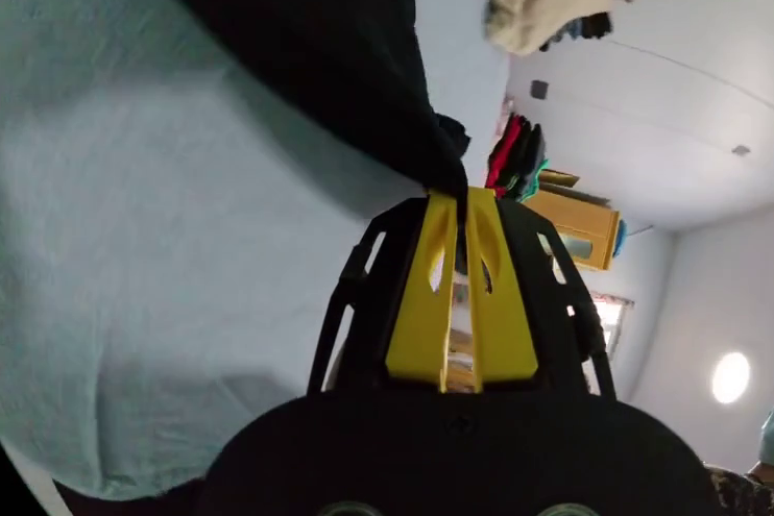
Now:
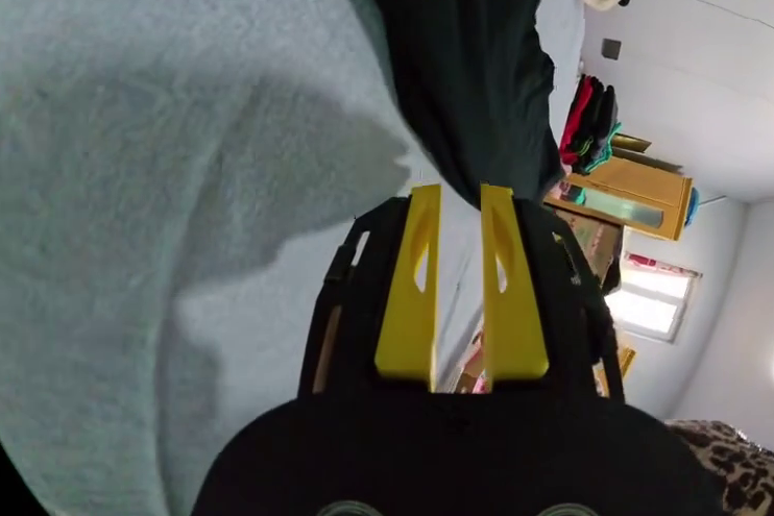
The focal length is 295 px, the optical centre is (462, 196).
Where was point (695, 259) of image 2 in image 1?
[626, 287]
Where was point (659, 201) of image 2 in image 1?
[587, 233]
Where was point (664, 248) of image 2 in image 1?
[595, 277]
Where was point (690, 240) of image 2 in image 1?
[620, 269]
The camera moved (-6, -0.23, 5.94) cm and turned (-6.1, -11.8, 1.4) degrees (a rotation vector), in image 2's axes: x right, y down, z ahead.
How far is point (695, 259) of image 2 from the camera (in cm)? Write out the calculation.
Match in image 1: (626, 287)
Lens distortion: too large to triangulate
Estimated depth ~ 268.3 cm
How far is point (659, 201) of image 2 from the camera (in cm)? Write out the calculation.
Match in image 1: (587, 233)
Lens distortion: too large to triangulate
Estimated depth ~ 237.7 cm
